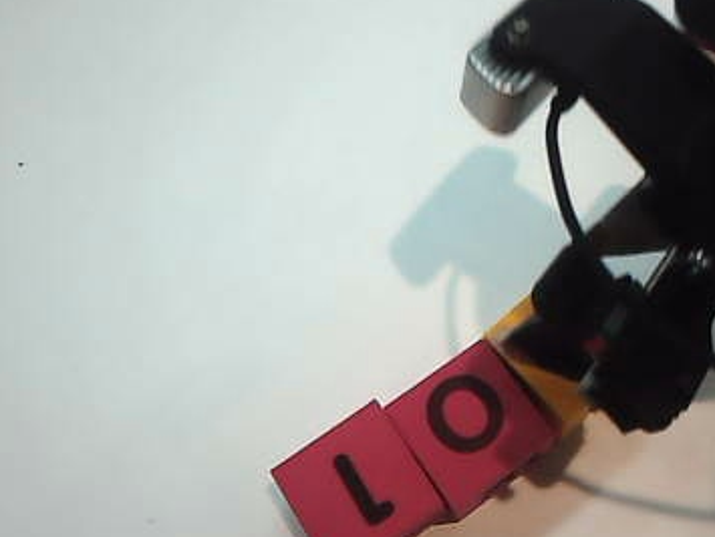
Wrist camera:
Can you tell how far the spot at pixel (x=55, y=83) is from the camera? Its depth is about 21 in.
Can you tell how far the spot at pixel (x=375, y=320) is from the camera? Its depth is about 18 in.
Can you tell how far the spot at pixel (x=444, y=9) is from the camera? Its depth is about 20 in.
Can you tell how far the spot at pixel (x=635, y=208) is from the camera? Its depth is about 12 in.
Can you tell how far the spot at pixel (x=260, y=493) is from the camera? Its depth is about 17 in.
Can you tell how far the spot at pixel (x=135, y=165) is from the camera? Its depth is about 20 in.
